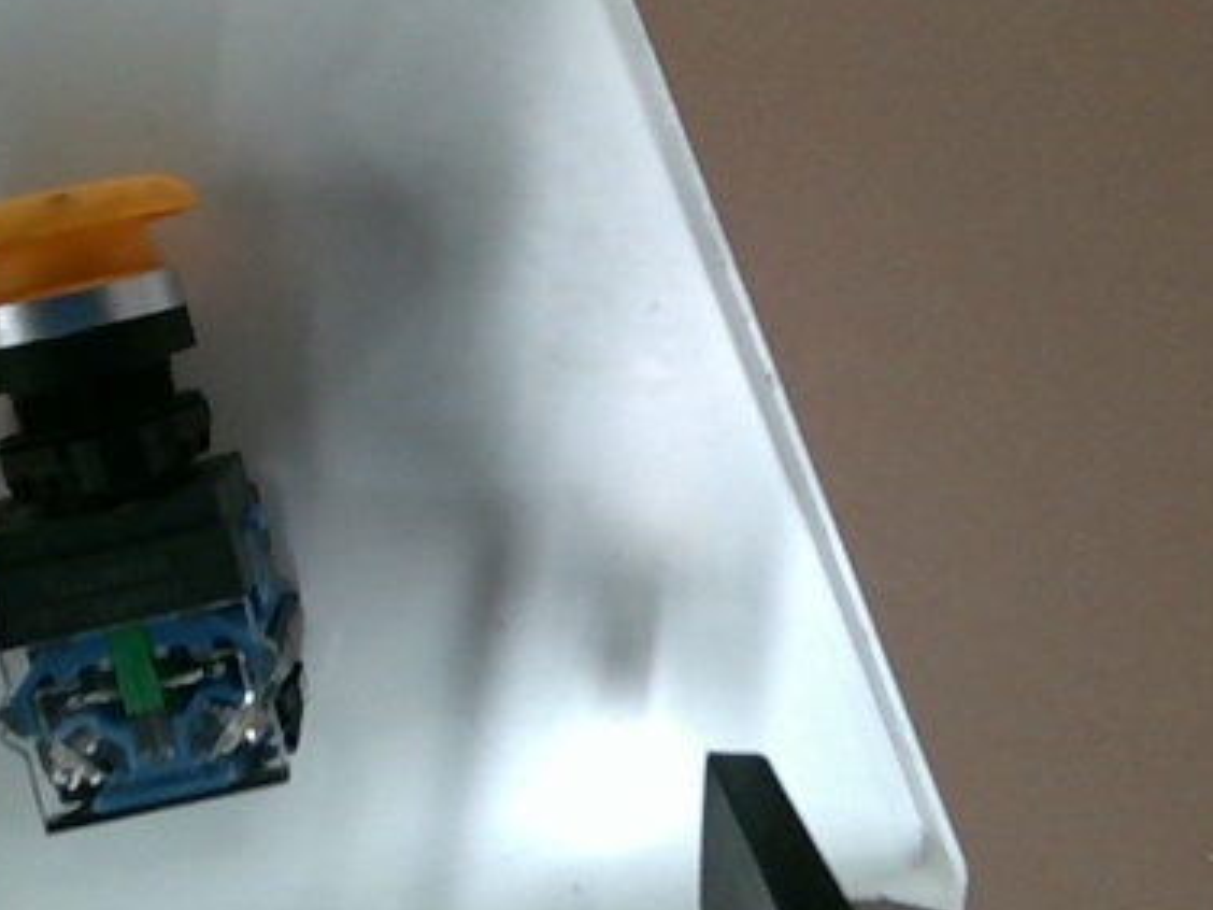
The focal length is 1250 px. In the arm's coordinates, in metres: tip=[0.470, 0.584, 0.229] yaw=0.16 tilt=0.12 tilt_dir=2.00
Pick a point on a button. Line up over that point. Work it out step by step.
Button: at (104, 521)
Where the gripper would land: (363, 719)
Gap right in the image ~ -0.030 m
Gap up in the image ~ 0.036 m
Image right, in the arm's axes = (cos(yaw), sin(yaw)) = (cos(0.16), sin(0.16)) = (0.987, 0.159)
Image up, in the arm's axes = (-sin(yaw), cos(yaw)) = (-0.159, 0.987)
Move = gap right * image right + gap up * image up = -0.030 * (0.987, 0.159) + 0.036 * (-0.159, 0.987) = (-0.035, 0.031) m
Target = tip + move = (0.470, 0.584) + (-0.035, 0.031) = (0.435, 0.615) m
Length of the move = sqrt((-0.035)**2 + 0.031**2) = 0.047 m
Lined up before moving (within 0.02 m)? 0.047 >= 0.02, so no
